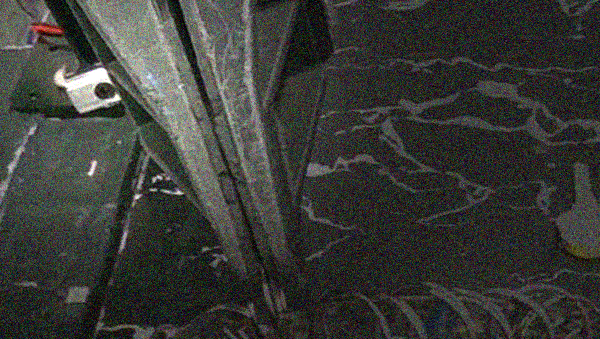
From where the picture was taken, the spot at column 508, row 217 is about 32 cm away.
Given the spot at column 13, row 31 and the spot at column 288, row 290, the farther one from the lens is the spot at column 13, row 31.
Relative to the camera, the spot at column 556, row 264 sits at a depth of 31 cm.
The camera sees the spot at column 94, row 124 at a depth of 39 cm.
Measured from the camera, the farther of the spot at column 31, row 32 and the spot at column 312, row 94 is the spot at column 31, row 32.
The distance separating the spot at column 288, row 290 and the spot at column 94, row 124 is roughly 28 cm.
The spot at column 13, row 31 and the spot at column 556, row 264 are 36 cm apart.
